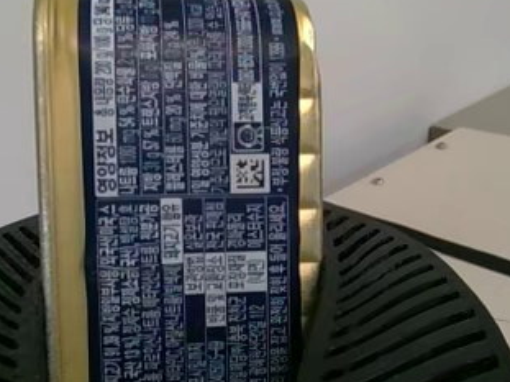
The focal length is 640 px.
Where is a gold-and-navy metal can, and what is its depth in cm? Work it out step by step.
Position in the image: (177, 95)
Endpoints: (41, 233), (321, 221)
Span in pixels = √((321 − 41)² + (233 − 221)²) = 280 px
Physical span ≈ 4.5 cm
Depth = focal length × physical span ÷ span in pixels = 640 × 4.5 ÷ 280 = 10.3 cm
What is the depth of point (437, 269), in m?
0.11
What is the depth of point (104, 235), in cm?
10.0
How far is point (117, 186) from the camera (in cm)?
10.0
